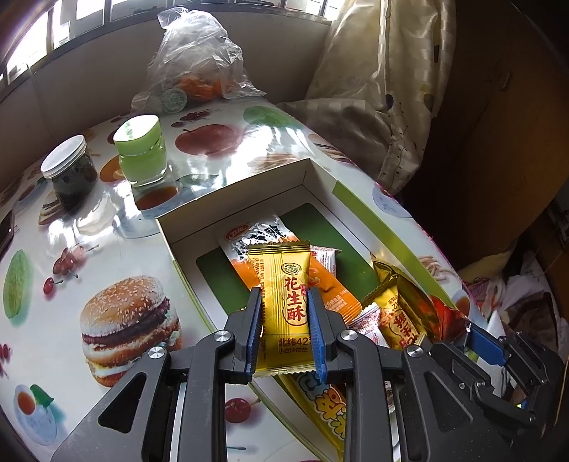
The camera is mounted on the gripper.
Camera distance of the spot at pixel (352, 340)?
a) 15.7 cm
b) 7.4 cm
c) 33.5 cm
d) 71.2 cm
b
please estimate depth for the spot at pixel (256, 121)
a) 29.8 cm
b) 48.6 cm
a
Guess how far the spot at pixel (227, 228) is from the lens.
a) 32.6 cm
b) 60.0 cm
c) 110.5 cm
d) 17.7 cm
d
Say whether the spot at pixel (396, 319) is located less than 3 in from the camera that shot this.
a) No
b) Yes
a
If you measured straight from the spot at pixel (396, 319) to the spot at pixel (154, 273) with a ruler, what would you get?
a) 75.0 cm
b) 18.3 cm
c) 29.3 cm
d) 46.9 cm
b
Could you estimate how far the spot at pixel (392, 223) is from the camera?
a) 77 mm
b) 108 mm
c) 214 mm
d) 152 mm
c
